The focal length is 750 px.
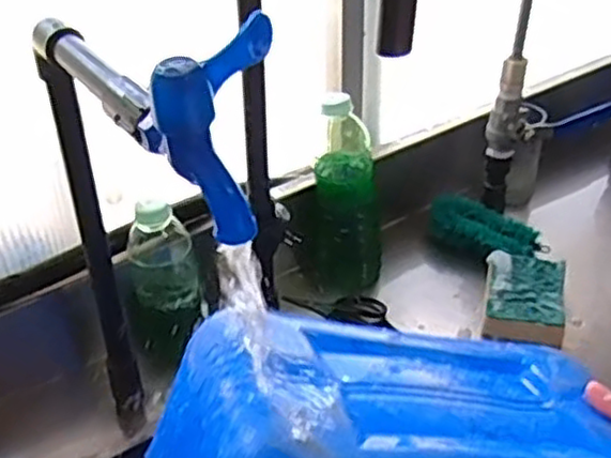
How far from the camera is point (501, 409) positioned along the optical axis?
1.596 ft

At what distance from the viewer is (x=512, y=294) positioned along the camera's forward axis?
773 millimetres

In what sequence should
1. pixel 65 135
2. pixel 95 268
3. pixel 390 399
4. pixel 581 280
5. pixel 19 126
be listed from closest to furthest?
pixel 390 399 < pixel 65 135 < pixel 95 268 < pixel 19 126 < pixel 581 280

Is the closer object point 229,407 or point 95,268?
point 229,407

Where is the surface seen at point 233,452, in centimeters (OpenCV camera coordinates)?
(-3.6, 11.3, 38.0)

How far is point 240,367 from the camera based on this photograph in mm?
416

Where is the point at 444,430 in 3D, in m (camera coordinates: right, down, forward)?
(0.080, 0.116, 0.438)

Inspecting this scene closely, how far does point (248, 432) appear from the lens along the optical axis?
38.4 cm

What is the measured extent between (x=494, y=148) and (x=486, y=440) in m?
0.449

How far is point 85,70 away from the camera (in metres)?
0.434

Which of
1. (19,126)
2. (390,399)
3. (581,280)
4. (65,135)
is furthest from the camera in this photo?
(581,280)

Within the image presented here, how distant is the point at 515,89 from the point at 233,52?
1.671 feet

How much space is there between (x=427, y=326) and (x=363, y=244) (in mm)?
108

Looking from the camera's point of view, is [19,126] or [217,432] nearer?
[217,432]

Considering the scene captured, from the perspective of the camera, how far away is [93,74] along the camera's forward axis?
0.430 m

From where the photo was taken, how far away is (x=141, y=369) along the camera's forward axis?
708mm

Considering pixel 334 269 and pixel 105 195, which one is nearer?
pixel 105 195

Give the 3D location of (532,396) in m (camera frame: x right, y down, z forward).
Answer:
(0.152, 0.112, 0.514)

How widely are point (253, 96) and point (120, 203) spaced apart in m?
0.210

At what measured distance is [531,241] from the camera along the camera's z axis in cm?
82.7

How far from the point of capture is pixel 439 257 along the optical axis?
2.878 feet

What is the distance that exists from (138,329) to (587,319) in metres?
0.447

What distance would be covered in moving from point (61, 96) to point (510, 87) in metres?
0.480
